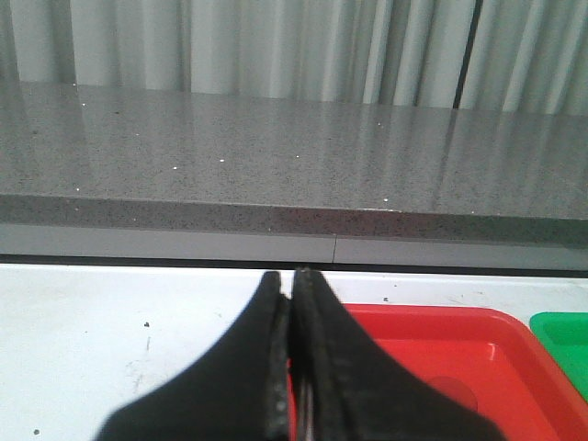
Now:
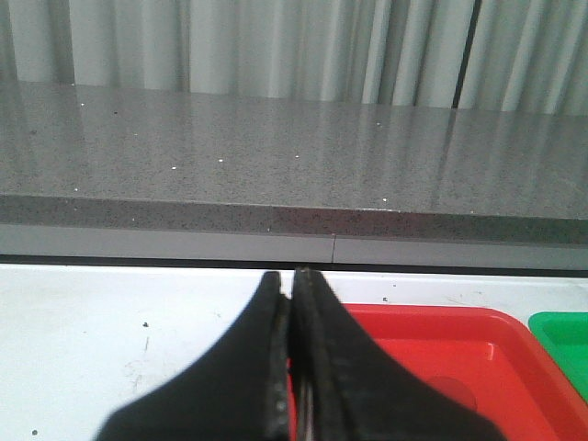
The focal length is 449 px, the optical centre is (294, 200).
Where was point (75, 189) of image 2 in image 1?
[77, 189]
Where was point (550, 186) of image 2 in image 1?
[551, 187]
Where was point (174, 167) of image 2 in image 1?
[175, 167]
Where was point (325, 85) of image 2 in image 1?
[326, 86]
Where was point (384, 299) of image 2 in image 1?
[385, 299]
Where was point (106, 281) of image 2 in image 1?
[107, 281]
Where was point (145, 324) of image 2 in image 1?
[146, 324]
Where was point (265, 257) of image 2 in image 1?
[265, 257]
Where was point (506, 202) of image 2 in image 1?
[507, 202]
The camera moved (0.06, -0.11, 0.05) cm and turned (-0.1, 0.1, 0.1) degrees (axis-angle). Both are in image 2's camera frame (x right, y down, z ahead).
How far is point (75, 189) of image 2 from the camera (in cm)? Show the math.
Match in image 1: (77, 189)
Lens distortion: small
Without the rotation = (77, 189) rotated by (0.1, -0.1, -0.1) degrees = (76, 189)
Shift in x = 76 - 75 = 1 px, too small to triangulate
Depth by eye ≈ 56.6 cm
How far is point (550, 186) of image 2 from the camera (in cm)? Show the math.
Match in image 1: (551, 187)
Lens distortion: small
Without the rotation = (551, 187) rotated by (0.1, -0.1, -0.1) degrees = (550, 186)
Shift in x = 550 - 550 = 0 px, too small to triangulate
Depth by eye ≈ 69.5 cm
